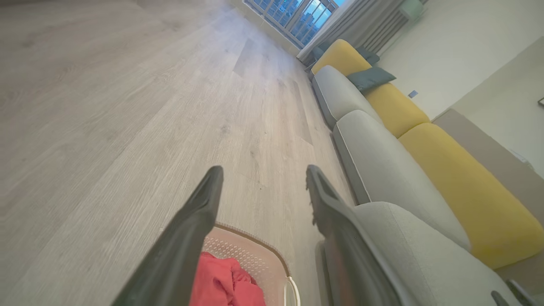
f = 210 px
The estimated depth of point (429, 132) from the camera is 1.751 m.
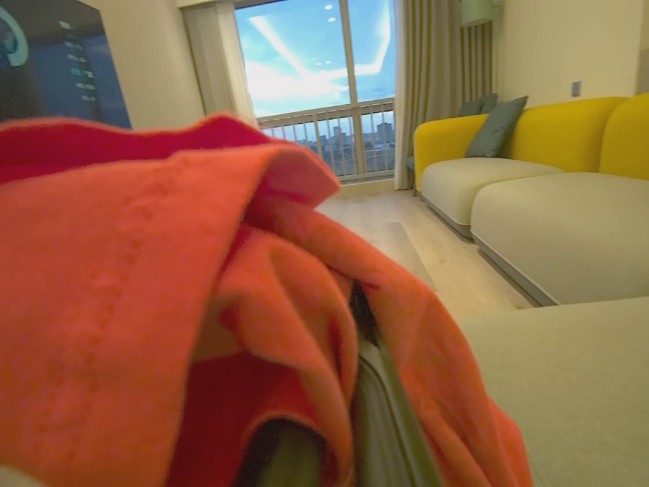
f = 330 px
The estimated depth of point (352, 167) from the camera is 4.092 m.
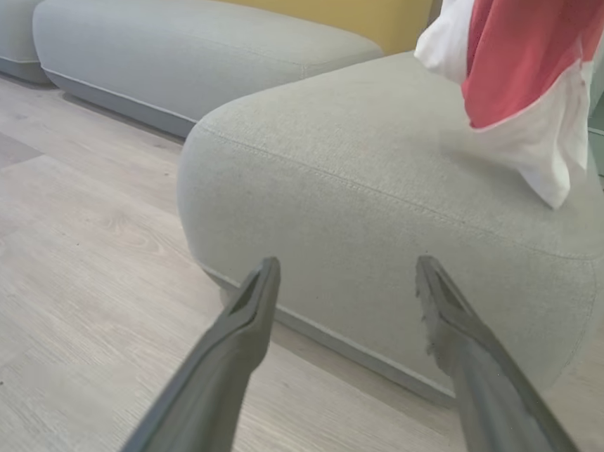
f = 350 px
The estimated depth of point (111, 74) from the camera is 1.196 m.
